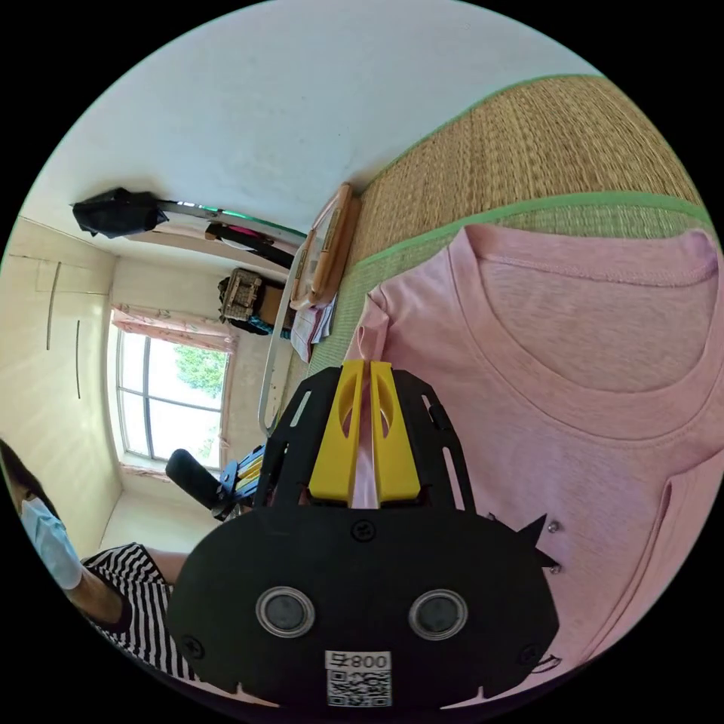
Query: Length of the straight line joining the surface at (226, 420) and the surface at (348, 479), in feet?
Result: 9.6
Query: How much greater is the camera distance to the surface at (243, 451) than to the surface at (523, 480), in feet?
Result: 7.7
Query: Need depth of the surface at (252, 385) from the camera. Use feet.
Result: 7.6
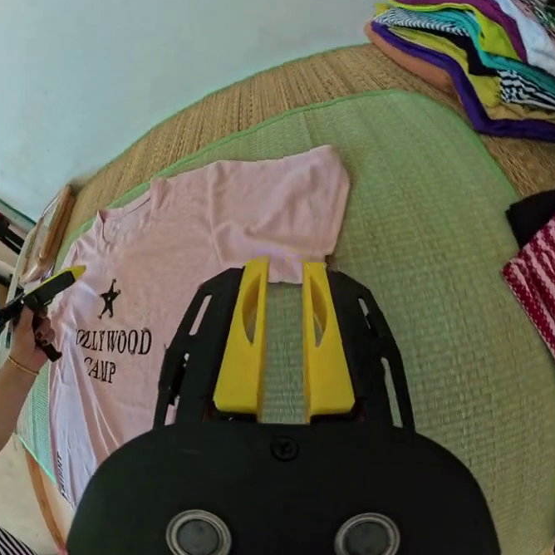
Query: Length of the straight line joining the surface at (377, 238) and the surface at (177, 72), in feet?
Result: 1.9
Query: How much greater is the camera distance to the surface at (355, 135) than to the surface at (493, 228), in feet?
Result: 0.3
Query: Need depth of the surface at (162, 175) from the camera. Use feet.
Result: 1.2
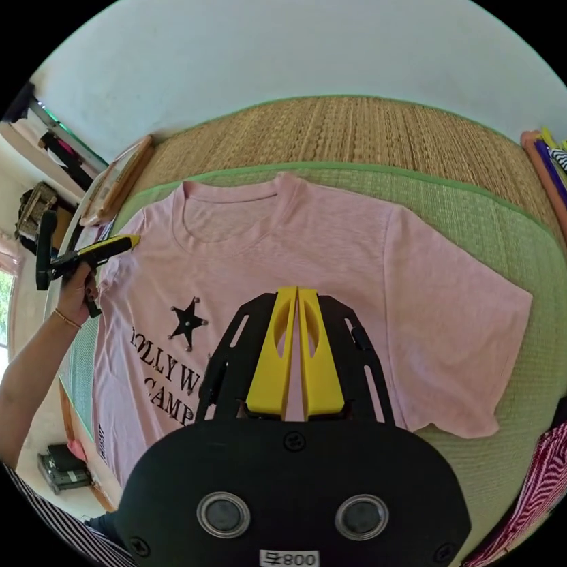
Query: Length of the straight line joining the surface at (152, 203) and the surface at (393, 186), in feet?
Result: 1.4
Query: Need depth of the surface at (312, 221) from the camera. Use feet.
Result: 0.6
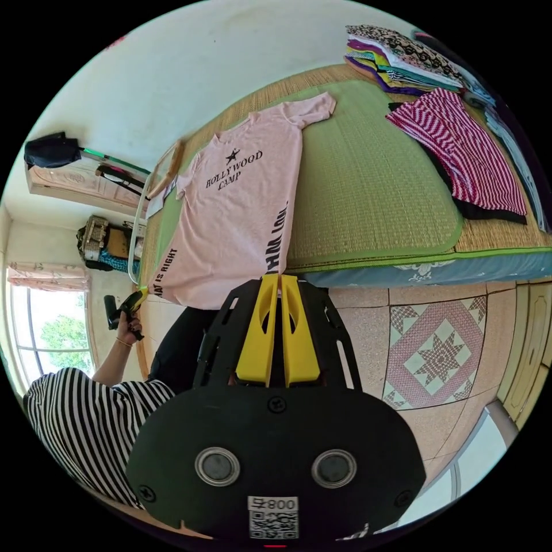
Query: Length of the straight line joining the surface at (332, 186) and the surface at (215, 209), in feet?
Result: 1.1
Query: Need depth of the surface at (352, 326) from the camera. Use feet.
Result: 2.1
